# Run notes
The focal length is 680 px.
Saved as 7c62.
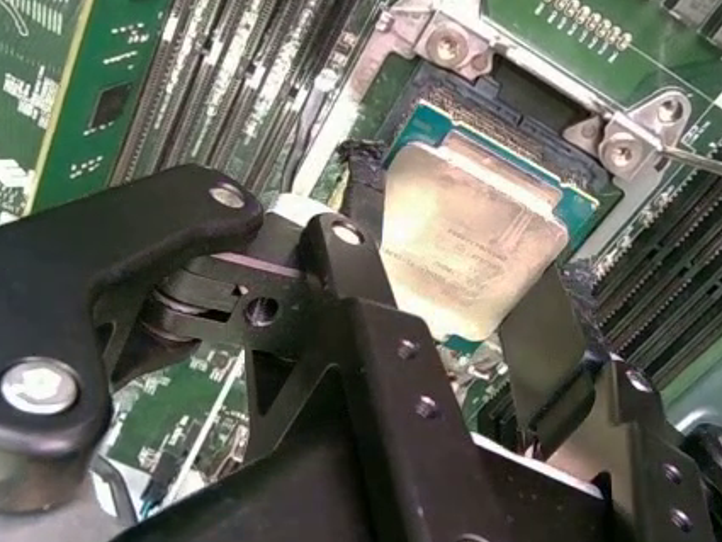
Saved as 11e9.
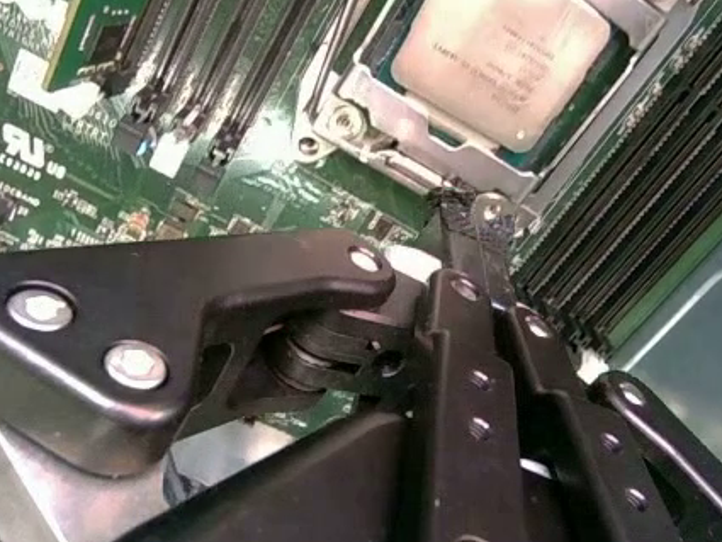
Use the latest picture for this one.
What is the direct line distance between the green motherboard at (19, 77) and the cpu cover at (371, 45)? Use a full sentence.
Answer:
A straight line from the green motherboard at (19, 77) to the cpu cover at (371, 45) would be 9.0 centimetres long.
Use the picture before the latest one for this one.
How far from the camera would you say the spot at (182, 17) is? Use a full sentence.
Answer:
The camera is separated from the spot at (182, 17) by 14.6 centimetres.
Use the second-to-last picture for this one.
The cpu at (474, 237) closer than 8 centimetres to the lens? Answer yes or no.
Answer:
no
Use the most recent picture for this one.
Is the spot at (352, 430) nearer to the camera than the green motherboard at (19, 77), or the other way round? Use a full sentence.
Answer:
The nearer to the camera, of the green motherboard at (19, 77) and the spot at (352, 430), is the spot at (352, 430).
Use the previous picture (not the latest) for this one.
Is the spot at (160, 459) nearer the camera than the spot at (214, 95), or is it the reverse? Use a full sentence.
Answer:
Of the spot at (160, 459) and the spot at (214, 95), nearest the camera position is the spot at (214, 95).
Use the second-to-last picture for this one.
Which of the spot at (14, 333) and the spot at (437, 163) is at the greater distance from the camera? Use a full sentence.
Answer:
Between the spot at (437, 163) and the spot at (14, 333), the one that lies farther from the camera is the spot at (437, 163).
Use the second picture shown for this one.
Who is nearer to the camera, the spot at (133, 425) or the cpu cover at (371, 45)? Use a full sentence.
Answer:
Of the two, the spot at (133, 425) and the cpu cover at (371, 45), the one nearest the camera is the spot at (133, 425).
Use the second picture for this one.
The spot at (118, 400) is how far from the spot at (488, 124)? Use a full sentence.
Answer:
The distance separating the spot at (488, 124) and the spot at (118, 400) is roughly 12.9 centimetres.
